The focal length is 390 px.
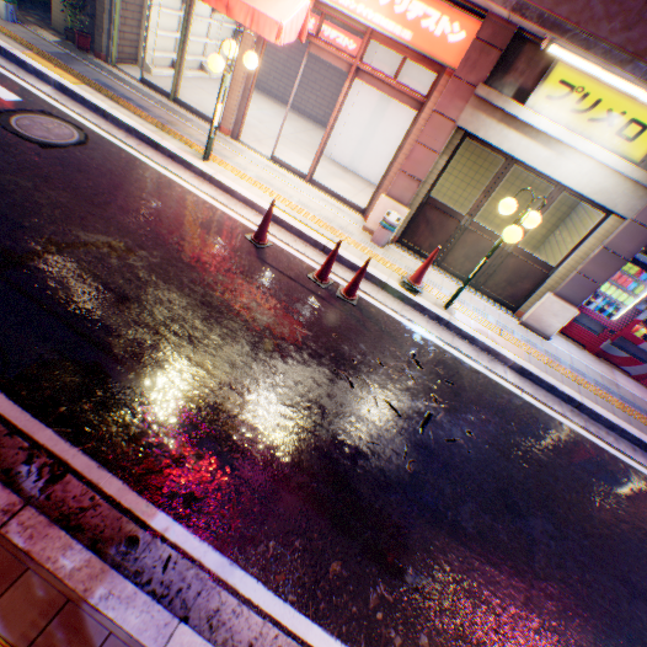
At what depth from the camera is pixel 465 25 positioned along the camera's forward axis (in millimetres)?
7014

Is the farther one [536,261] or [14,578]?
[536,261]

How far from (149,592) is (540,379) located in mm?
7135

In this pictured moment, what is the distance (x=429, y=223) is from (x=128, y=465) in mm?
7567

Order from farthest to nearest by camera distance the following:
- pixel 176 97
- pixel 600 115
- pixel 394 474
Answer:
1. pixel 176 97
2. pixel 600 115
3. pixel 394 474

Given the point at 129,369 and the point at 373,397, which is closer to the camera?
the point at 129,369

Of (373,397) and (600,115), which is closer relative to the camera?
(373,397)

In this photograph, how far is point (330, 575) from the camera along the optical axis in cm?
348

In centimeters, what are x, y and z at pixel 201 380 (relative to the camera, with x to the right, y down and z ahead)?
(-141, 66, 439)

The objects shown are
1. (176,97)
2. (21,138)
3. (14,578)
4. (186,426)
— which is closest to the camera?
(14,578)

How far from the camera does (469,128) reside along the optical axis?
24.8ft

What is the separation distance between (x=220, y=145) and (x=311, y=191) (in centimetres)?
240

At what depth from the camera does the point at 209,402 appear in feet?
13.9

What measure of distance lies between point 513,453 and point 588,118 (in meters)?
5.64

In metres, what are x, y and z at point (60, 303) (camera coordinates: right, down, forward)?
(-3.03, -0.23, 4.31)

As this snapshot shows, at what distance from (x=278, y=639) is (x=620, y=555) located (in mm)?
4800

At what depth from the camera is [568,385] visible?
25.4 feet

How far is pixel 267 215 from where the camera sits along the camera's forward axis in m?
6.87

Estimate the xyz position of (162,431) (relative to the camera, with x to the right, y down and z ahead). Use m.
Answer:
(-1.60, 1.07, 3.75)

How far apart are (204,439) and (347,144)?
10.3 metres

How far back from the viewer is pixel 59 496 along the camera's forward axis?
296 cm

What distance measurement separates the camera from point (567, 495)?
572 cm

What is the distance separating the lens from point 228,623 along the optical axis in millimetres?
2870
